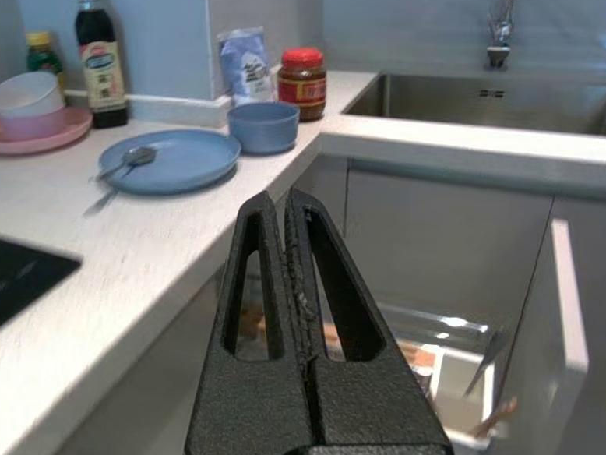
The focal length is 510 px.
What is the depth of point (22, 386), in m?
0.380
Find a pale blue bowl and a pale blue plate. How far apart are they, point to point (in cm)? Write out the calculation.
Pale blue bowl: at (266, 126), depth ≈ 75.0 cm
Pale blue plate: at (197, 153), depth ≈ 77.5 cm
Gap in the image plane ≈ 11.0 cm
Depth gap = 77.5 - 75.0 = 2.5 cm
Distance = √(gap in the image plane² + depth gap²) = √(11.0² + 2.5²) = 11.3 cm
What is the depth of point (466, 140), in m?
0.784
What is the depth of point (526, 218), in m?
0.788
